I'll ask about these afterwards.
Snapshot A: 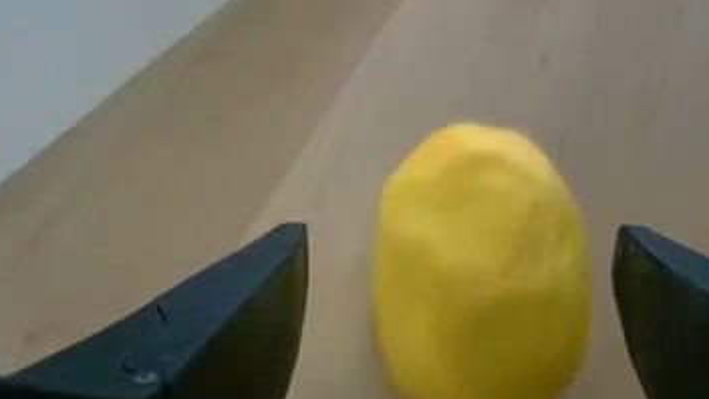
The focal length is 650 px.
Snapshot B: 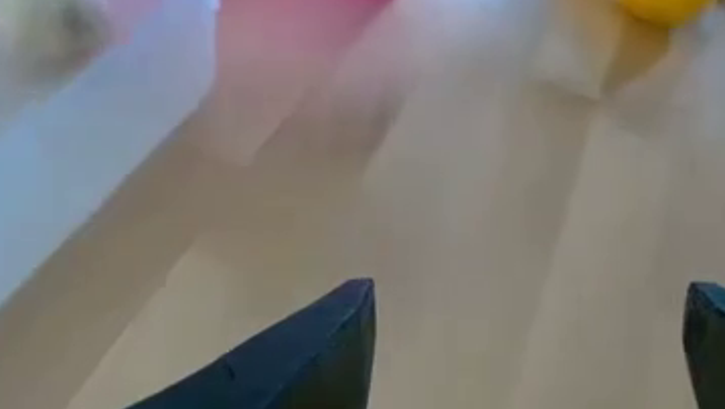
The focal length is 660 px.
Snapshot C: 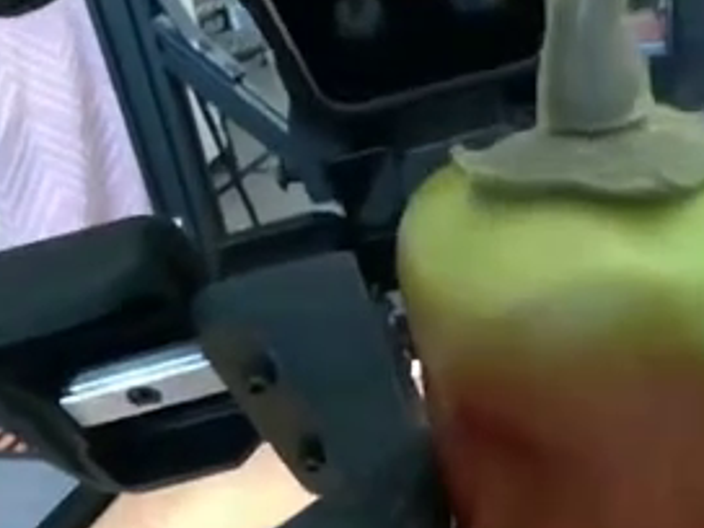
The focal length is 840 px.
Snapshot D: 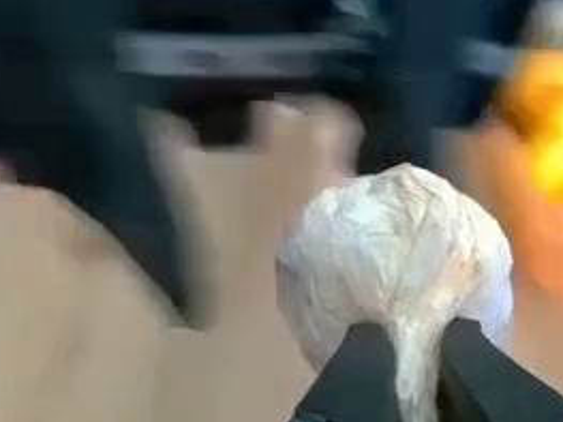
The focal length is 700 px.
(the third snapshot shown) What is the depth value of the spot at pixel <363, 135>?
15.8 cm, roughly.
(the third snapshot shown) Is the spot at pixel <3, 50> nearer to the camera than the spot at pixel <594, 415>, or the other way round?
Looks like the spot at pixel <594, 415>.
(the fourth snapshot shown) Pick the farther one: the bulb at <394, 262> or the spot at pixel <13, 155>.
The farther one is the spot at pixel <13, 155>.
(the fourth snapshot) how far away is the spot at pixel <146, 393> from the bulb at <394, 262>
They're about 28.6 cm apart.
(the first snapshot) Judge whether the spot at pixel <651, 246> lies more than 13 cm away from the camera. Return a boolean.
False
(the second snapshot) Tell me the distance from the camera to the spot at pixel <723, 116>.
33.6 cm, roughly.
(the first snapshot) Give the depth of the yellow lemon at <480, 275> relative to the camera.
I'd say 12.3 cm.
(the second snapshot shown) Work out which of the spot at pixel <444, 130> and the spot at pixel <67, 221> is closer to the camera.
The closer one is the spot at pixel <67, 221>.
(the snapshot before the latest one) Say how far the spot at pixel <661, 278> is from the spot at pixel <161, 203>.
59.0 cm
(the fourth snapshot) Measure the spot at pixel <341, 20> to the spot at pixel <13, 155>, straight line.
Close to 9.2 cm.
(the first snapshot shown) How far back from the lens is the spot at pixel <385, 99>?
Depth: 19.9 cm.
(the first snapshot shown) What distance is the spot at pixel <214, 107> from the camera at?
Roughly 19.7 cm.
